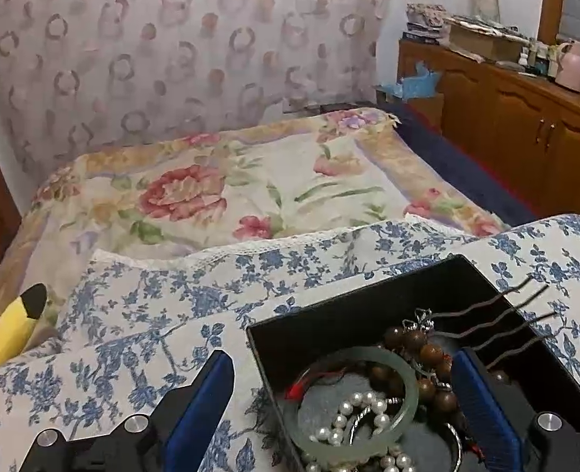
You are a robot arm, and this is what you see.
Question: Depth to the blue-flowered pillow near (132, 375), please. I need it in centimetres. Digits only.
Answer: 19.8

Question: Depth reading at the bed near (254, 186), in centimetres? Digits only.
Answer: 92.0

Question: Ranking pixel (205, 414) and pixel (204, 126) by distance from the camera, which comes out farther?
Answer: pixel (204, 126)

Question: How far does the camera sit from pixel (394, 256), in centimetres? Digits only.
Answer: 53.0

